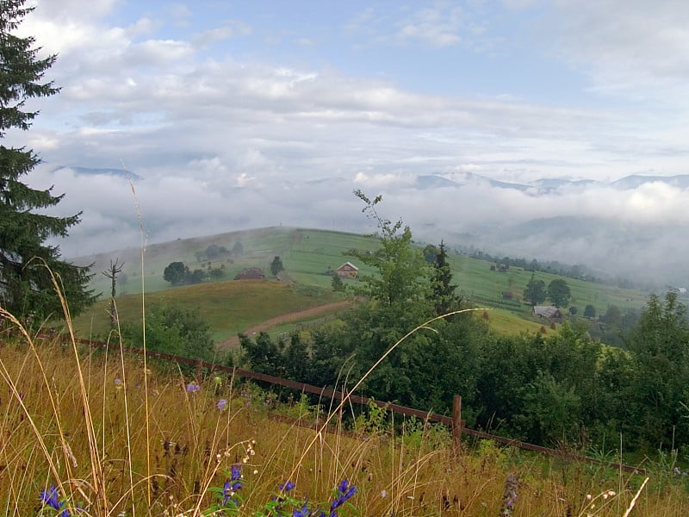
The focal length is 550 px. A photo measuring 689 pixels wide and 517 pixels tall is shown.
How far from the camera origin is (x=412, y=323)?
83.3 feet

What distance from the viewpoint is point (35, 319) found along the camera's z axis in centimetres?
1614

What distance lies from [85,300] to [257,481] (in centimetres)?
1882

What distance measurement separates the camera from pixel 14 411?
3.20 metres

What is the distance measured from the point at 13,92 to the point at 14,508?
1889cm

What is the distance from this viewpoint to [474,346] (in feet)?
87.1

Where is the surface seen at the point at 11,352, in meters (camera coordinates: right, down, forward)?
(-3.55, 1.01, 5.85)

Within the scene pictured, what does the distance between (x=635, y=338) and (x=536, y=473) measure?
2838cm

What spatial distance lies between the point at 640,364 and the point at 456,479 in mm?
27901

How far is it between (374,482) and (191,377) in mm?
3688

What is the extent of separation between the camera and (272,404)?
6.23 m

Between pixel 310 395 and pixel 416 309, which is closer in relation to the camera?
pixel 310 395

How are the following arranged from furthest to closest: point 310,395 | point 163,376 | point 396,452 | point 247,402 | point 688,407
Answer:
point 310,395
point 688,407
point 163,376
point 247,402
point 396,452

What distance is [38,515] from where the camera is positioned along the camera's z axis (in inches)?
76.4

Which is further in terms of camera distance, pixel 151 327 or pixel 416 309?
pixel 416 309

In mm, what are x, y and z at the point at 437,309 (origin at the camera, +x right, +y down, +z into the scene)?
(8030, 4404, 47156)

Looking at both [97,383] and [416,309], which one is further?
[416,309]

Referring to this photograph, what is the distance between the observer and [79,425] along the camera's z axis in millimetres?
3166

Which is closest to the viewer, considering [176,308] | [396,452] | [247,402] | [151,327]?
[396,452]

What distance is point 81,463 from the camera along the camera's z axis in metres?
2.83

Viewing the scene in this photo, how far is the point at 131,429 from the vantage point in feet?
11.2

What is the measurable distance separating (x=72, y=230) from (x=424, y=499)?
1906 centimetres

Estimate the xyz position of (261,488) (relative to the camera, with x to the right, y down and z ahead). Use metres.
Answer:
(-0.41, 1.14, 2.73)
